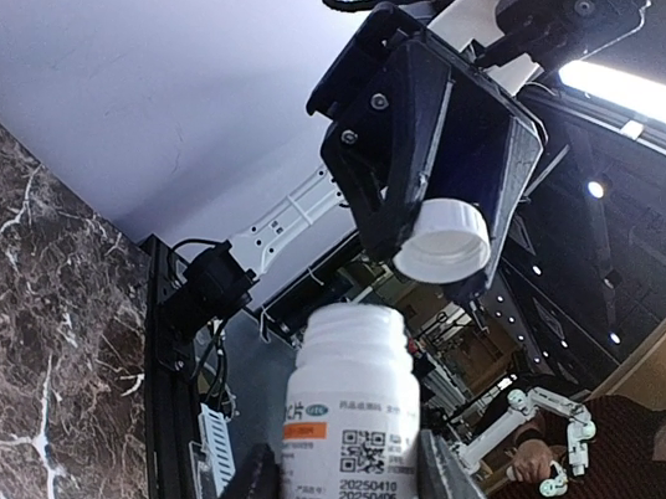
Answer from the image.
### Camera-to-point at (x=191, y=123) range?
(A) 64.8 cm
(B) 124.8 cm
(A) 64.8 cm

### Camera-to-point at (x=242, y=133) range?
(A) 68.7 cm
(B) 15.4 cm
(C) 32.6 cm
(A) 68.7 cm

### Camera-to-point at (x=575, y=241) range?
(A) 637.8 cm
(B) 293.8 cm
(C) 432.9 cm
(C) 432.9 cm

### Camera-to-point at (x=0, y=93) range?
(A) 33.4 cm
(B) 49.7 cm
(B) 49.7 cm

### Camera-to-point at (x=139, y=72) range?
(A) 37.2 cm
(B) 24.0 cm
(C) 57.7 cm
(C) 57.7 cm

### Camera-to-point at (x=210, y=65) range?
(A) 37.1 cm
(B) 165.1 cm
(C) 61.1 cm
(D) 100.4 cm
(C) 61.1 cm

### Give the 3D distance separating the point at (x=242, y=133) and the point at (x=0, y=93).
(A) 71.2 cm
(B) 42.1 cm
(B) 42.1 cm

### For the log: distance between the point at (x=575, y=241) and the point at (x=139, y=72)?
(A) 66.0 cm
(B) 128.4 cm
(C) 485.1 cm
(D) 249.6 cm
(C) 485.1 cm

